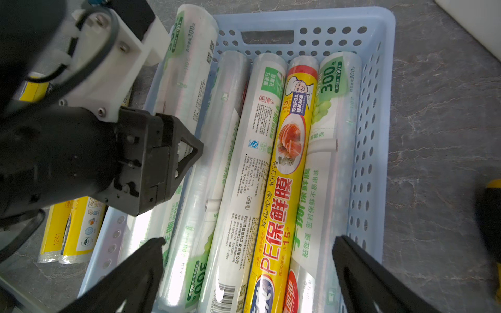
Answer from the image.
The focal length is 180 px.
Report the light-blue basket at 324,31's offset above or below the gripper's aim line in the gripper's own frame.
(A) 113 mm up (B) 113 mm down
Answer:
A
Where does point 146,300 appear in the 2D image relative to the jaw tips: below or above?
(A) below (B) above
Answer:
A
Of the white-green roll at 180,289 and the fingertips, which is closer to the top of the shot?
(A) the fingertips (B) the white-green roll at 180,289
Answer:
A
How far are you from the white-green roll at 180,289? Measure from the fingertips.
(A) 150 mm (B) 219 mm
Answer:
A
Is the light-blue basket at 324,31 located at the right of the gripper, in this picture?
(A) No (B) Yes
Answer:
B
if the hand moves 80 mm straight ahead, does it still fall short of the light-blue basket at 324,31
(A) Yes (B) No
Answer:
A
